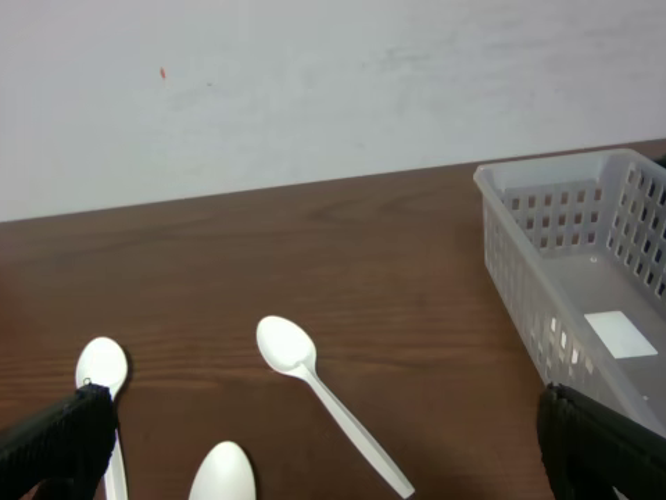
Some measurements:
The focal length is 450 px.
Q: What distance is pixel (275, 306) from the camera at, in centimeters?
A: 39.0 cm
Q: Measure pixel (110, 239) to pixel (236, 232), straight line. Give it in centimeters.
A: 16.0 cm
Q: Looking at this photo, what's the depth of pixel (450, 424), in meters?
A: 0.274 m
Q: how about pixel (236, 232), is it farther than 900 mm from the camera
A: No
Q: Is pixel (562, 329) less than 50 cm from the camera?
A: Yes
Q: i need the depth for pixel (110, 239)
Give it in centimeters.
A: 53.4 cm
